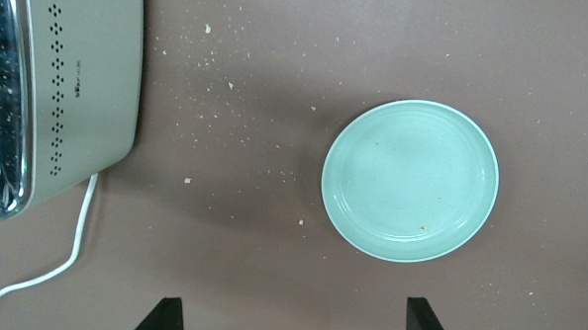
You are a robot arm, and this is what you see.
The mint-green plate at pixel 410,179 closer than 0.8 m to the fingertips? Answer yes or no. Yes.
